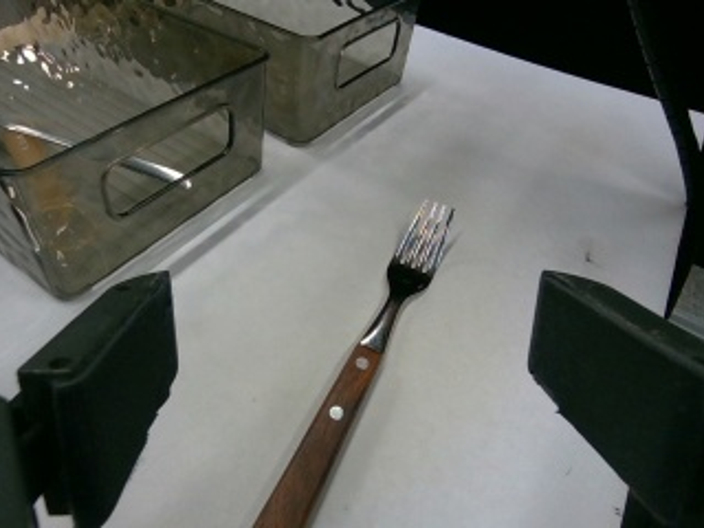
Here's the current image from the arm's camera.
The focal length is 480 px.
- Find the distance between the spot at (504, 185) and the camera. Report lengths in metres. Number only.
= 0.34
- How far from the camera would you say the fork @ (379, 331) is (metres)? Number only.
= 0.23
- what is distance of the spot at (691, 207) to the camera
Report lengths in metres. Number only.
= 0.34
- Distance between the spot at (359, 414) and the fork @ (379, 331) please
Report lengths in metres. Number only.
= 0.04
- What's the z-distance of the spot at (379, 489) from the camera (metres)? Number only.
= 0.18
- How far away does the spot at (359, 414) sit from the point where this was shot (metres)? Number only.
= 0.20
